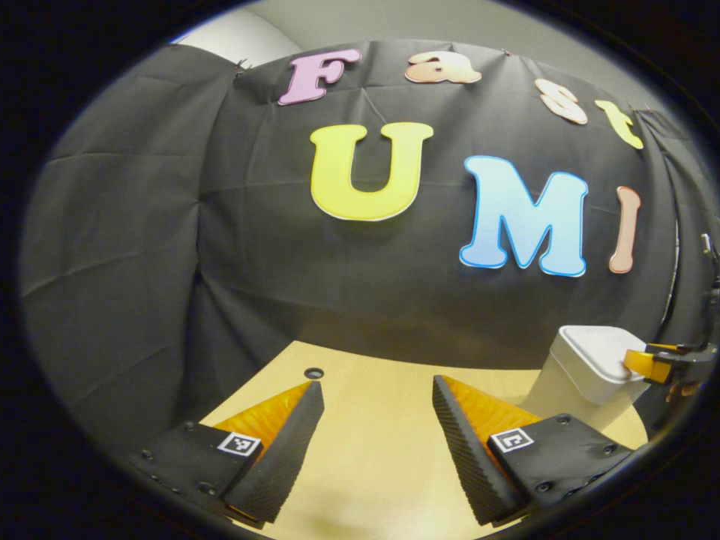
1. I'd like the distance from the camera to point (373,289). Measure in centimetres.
It's about 67.9 cm away.
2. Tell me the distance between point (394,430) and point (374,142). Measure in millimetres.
Close to 865 mm.
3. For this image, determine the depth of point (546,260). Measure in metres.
It's about 0.514 m away.
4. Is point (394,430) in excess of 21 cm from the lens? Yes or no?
Yes.
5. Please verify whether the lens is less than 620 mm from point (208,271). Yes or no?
No.
